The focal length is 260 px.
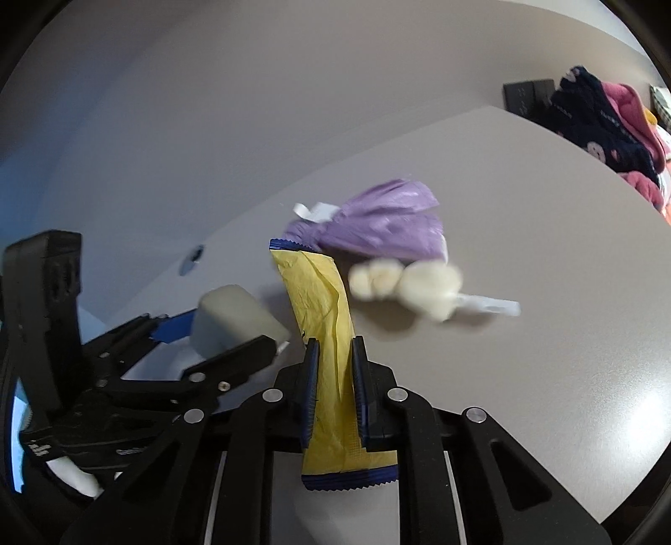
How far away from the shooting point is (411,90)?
293 millimetres

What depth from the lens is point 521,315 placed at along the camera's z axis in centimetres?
14.2

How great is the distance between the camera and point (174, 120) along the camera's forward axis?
24.5 cm

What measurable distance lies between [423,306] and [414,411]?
0.09 metres

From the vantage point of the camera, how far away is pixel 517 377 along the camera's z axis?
122 mm

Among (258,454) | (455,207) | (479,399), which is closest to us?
(258,454)

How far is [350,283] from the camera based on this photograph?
0.18 metres

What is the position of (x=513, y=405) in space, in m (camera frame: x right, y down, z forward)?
(0.105, 0.074, 0.114)

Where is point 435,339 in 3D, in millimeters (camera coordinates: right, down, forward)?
(67, 39, 162)

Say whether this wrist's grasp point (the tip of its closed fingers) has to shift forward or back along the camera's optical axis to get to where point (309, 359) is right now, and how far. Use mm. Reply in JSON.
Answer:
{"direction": "back", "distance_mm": 30}

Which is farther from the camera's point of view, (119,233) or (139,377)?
(119,233)

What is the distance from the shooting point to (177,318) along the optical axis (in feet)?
0.54

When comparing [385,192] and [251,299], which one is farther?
[385,192]

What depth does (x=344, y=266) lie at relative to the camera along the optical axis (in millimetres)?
220

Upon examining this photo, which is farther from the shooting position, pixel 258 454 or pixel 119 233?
pixel 119 233

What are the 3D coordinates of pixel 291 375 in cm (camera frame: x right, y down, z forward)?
(-1.7, 3.5, 9.1)

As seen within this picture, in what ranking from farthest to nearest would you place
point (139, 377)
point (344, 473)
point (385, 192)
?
point (139, 377) > point (385, 192) > point (344, 473)

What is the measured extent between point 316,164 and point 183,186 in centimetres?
20.8

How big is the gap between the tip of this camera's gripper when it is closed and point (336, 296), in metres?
0.03

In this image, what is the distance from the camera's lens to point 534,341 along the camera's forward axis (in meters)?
0.13

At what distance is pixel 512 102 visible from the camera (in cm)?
30.6

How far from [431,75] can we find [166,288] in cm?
55.1

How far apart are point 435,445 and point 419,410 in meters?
0.01

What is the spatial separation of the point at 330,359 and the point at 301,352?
97 millimetres

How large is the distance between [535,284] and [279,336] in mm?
180

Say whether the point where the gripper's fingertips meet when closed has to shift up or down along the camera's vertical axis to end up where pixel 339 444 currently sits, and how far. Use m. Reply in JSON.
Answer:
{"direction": "down", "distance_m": 0.029}

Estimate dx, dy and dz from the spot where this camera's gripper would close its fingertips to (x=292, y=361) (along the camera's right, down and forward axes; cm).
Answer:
(-3.7, 2.6, 6.7)
